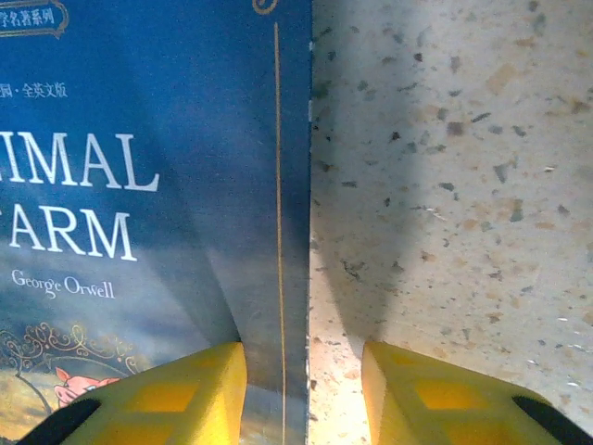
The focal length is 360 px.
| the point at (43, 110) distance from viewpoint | 0.089 m. |
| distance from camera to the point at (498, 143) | 0.070 m. |
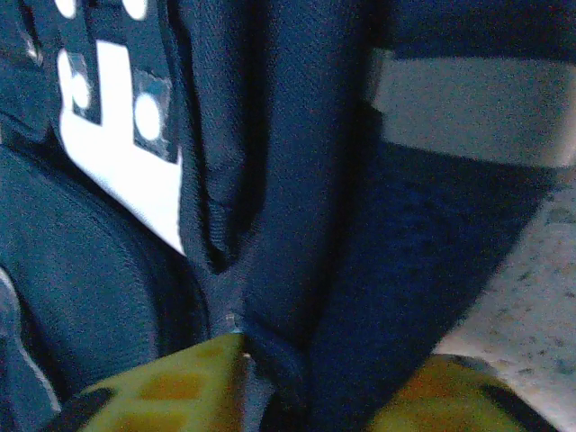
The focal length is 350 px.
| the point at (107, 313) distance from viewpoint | 0.146 m. |
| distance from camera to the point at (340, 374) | 0.066 m. |
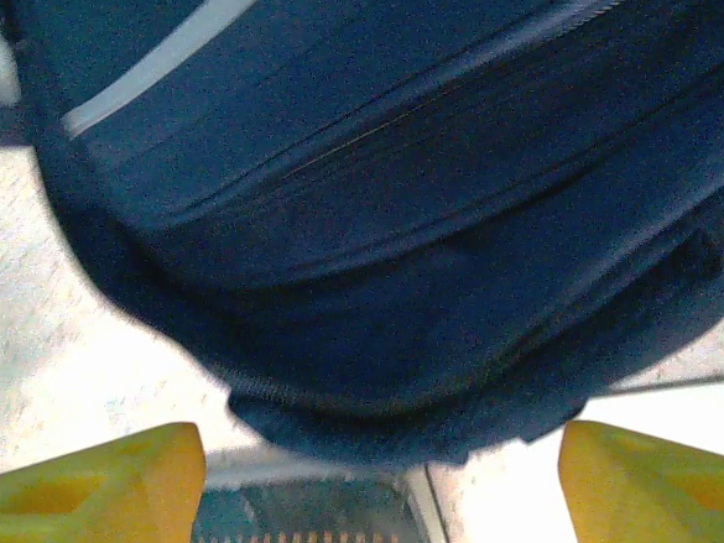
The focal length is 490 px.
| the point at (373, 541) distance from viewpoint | 0.193 m. |
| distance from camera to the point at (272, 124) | 0.143 m. |
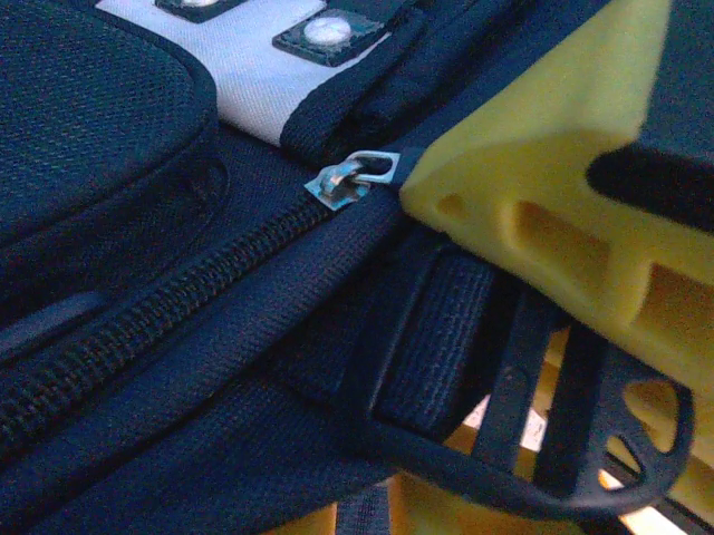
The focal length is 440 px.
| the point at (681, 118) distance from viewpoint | 0.029 m. |
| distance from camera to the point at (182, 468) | 0.063 m. |
